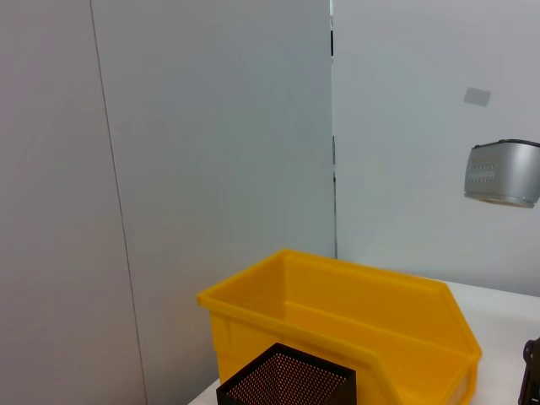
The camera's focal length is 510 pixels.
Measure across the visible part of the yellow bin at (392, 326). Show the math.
Physical size ≈ 24.6 cm
Opposite edges: (206, 307), (480, 353)
Size in the image = √((480 - 206)² + (353 - 307)²) = 278 px
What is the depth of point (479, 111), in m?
0.692
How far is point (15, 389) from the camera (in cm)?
41.8
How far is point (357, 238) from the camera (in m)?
0.819
